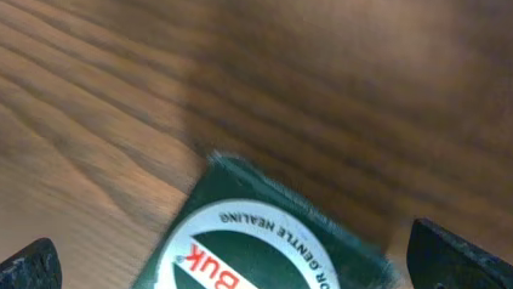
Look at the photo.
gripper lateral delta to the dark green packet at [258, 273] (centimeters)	right: 1.1
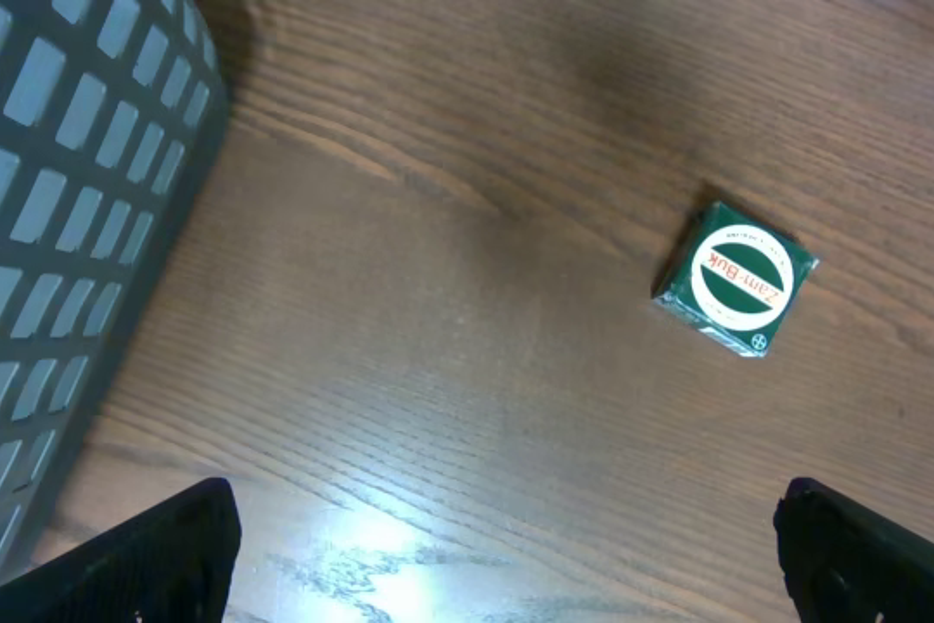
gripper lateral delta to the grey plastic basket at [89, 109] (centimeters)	left: 14.8
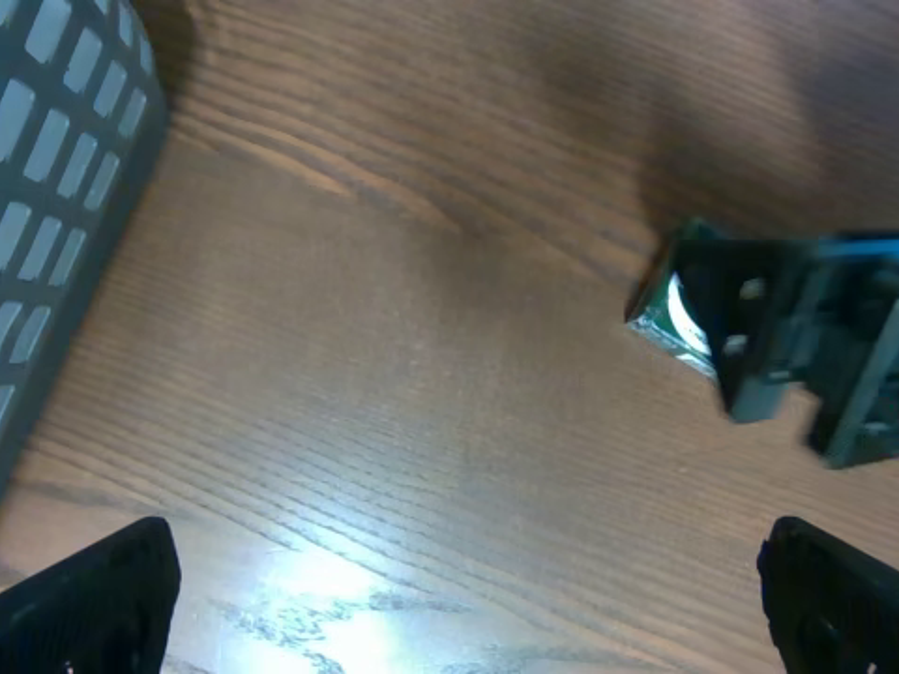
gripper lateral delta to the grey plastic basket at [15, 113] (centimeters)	left: 14.7
